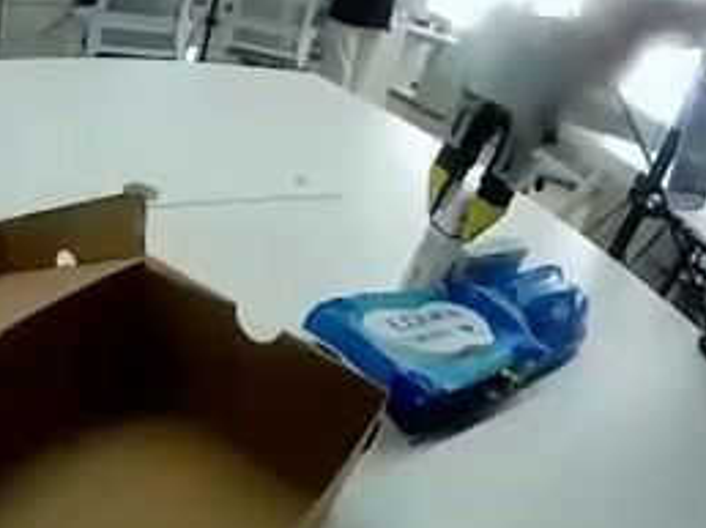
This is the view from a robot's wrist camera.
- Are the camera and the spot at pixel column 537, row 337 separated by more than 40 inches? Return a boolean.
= False
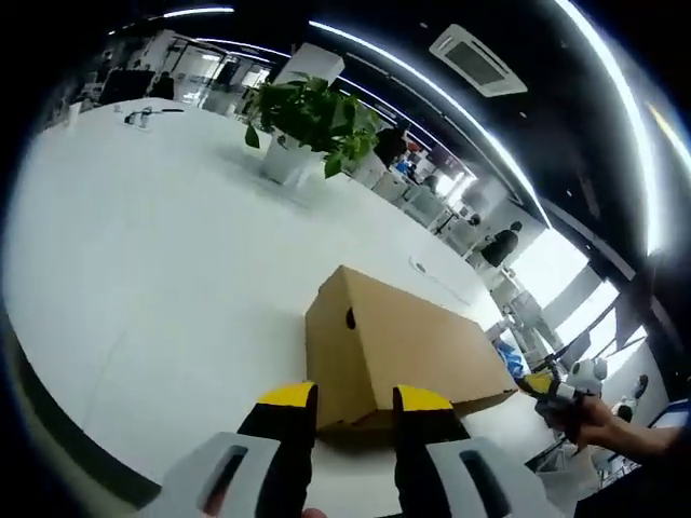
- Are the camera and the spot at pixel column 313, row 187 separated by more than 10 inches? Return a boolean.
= True
